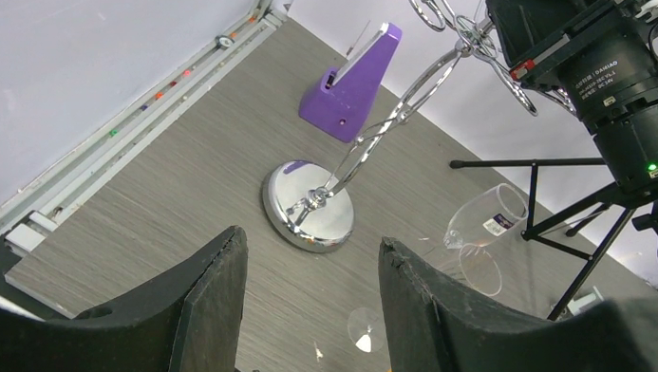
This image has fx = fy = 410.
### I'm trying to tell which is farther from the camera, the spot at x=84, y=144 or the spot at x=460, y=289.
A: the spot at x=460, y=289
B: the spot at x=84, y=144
B

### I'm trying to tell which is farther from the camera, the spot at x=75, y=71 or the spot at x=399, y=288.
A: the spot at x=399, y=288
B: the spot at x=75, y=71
B

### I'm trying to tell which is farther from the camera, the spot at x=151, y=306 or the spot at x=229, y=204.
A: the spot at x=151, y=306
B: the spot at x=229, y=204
B

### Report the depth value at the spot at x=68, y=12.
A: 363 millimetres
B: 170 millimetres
A

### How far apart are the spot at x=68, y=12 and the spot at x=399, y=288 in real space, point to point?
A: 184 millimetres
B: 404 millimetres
B

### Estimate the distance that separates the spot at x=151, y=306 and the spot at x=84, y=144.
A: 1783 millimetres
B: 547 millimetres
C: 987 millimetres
B

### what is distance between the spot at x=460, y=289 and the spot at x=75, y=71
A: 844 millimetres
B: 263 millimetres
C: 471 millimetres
C

